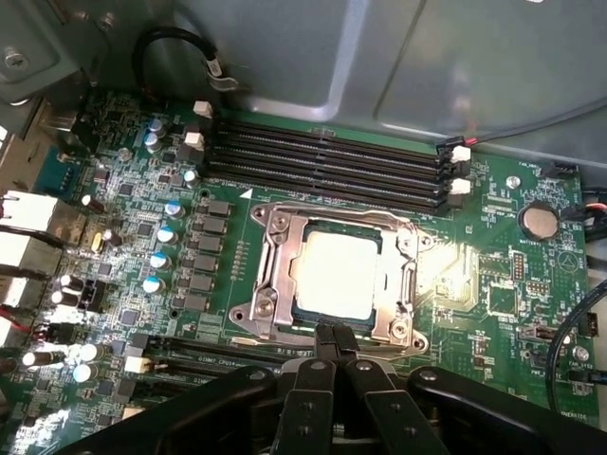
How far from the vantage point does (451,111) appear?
198 millimetres

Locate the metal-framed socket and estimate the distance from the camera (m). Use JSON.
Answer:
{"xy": [270, 238], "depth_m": 0.198}

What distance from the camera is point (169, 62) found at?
19.6 centimetres

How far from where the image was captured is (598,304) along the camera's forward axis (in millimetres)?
218

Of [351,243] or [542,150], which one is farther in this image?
[542,150]

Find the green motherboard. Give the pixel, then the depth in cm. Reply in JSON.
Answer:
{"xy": [494, 275], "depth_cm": 20.5}

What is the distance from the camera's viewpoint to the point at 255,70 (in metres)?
0.199

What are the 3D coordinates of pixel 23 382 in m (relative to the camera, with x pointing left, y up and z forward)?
(0.132, -0.071, 0.174)

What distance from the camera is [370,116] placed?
0.699ft

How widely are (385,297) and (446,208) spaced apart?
0.059 meters

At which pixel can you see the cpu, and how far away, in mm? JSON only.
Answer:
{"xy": [337, 275], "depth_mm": 191}

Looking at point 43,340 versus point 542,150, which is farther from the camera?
point 542,150

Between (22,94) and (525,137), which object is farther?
(525,137)

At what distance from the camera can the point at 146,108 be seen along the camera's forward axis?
0.222 meters

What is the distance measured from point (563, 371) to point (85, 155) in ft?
0.933

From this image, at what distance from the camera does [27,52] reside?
5.85 inches

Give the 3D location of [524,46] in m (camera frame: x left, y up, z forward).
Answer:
(-0.092, 0.077, 0.154)

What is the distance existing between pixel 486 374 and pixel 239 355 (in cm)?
12.6

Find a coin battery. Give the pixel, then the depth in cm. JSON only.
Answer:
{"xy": [540, 221], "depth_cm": 21.2}

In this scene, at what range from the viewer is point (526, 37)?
0.149m

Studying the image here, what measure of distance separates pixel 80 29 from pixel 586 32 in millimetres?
210
